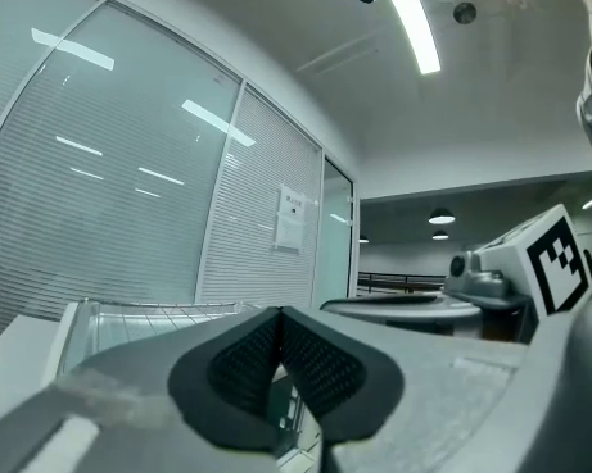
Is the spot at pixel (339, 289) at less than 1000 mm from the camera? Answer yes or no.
no
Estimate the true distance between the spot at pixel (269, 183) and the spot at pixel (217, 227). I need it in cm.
50.7 cm
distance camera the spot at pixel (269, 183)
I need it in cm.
131.2 cm
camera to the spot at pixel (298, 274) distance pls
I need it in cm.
157.8 cm
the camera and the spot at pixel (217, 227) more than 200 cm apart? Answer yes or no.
no
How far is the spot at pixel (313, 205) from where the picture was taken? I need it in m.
1.768 m
